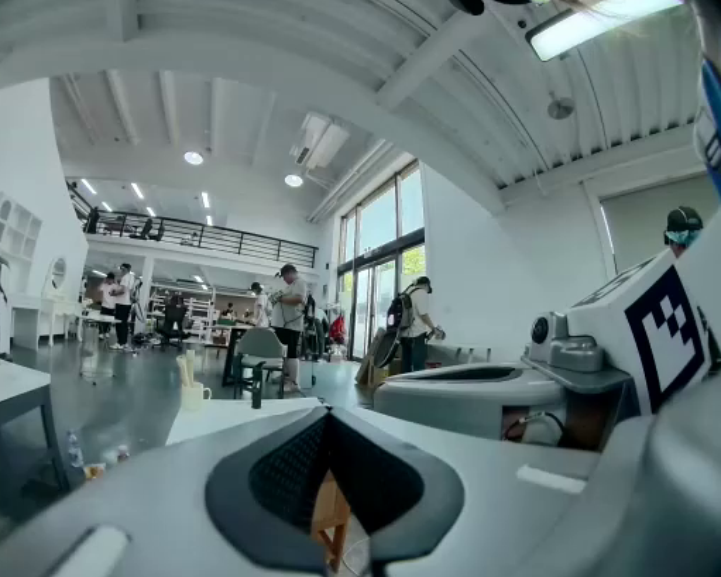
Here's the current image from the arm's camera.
- Give the pixel coordinates of a white countertop. Answer N/A if you can't see it.
- (209, 419)
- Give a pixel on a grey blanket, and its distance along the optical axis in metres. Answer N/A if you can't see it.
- N/A
- How far does the camera sit from the pale cup? Answer N/A if you can't see it.
- 0.59 meters
